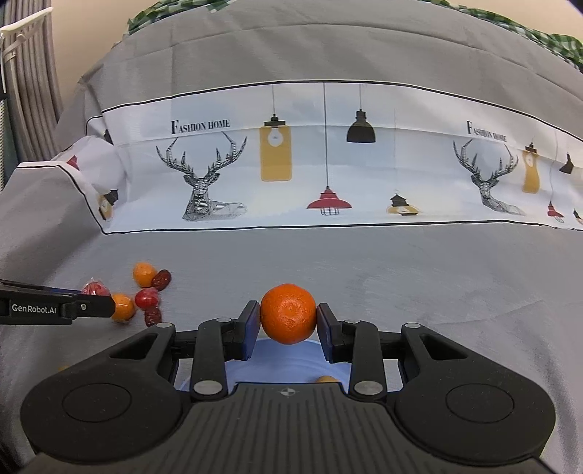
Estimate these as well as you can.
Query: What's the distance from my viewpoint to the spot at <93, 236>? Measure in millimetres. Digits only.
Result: 432
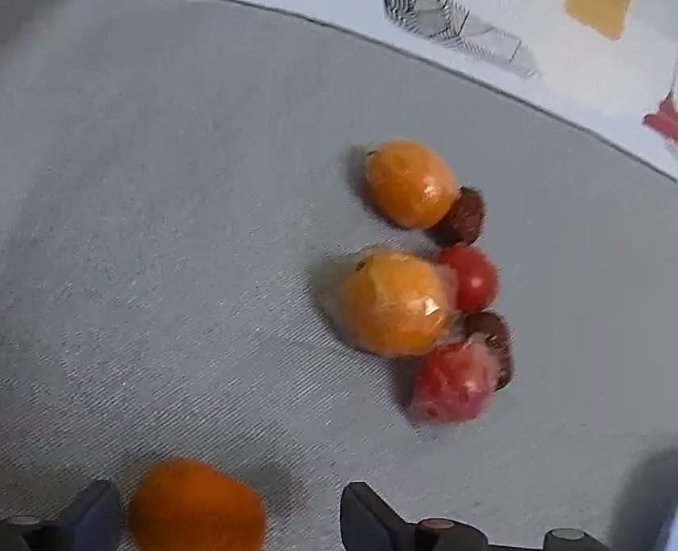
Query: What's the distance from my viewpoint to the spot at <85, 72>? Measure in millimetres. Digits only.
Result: 251
